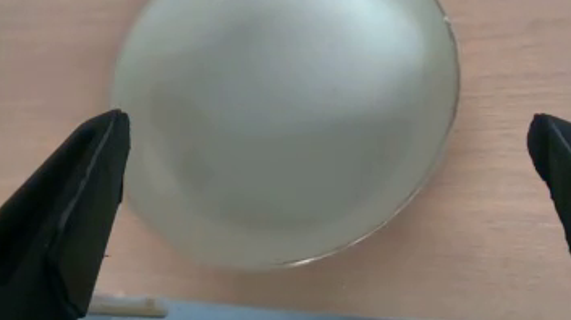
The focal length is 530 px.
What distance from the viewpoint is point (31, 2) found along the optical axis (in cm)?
29.5

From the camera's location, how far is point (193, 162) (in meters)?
0.236

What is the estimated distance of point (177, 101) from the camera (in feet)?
0.816

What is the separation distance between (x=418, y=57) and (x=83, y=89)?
0.533ft

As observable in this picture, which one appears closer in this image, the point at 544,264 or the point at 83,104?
the point at 544,264

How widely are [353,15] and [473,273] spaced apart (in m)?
0.120

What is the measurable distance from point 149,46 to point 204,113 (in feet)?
0.166

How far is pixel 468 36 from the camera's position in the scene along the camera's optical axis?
0.744 ft

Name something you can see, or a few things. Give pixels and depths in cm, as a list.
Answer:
- dish [288,94]: 23.7 cm

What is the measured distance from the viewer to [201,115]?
0.798 ft

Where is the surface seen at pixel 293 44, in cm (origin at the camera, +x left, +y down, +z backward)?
(-0.4, -5.4, -24.5)

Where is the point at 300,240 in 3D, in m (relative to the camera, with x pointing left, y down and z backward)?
(-0.006, 0.031, -0.209)

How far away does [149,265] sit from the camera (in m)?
0.223

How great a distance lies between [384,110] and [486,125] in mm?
41

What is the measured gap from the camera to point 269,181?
22.4 cm

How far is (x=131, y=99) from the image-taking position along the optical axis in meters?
0.253
